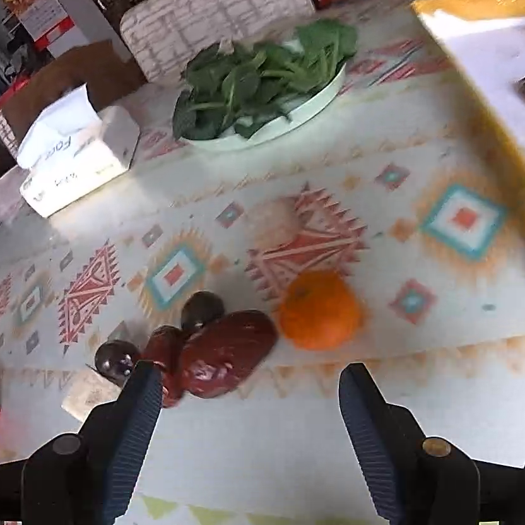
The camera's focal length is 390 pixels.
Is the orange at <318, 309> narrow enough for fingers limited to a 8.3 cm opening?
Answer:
Yes
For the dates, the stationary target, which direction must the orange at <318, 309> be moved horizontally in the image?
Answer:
left
